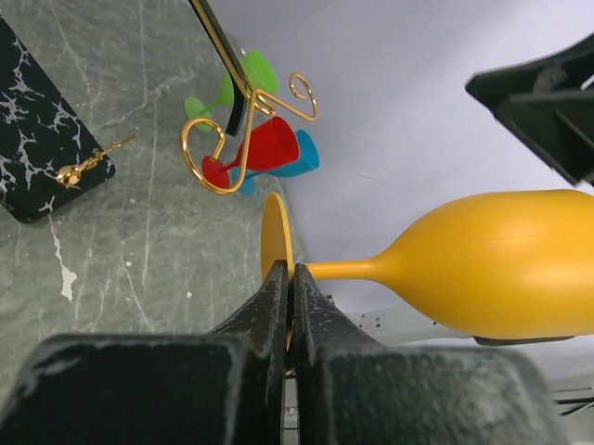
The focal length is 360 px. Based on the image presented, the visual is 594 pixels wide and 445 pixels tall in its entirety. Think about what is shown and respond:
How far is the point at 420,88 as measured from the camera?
0.823m

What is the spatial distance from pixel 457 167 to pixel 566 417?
1.745 feet

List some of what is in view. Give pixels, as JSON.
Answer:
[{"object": "green glass", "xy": [263, 72]}, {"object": "yellow wine glass", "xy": [506, 264]}]

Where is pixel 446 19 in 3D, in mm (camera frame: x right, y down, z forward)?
(333, -453, 791)

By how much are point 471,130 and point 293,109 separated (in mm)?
569

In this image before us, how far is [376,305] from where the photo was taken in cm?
90.1

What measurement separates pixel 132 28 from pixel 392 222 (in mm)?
662

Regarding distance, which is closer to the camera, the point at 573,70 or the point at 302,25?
the point at 573,70

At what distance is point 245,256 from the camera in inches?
27.50

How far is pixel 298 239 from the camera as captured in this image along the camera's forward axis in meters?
0.913

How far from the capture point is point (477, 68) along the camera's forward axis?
2.517 ft

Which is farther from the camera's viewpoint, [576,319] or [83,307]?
[83,307]

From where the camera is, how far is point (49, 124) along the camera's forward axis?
0.422m

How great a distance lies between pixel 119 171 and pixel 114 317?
20.4 centimetres

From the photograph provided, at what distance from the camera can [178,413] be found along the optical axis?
3.2 centimetres

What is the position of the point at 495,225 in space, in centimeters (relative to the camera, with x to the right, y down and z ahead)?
(9.1, 0.0, 16.5)

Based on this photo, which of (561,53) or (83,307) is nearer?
(561,53)

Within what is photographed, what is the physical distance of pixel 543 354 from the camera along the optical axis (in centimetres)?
76.7
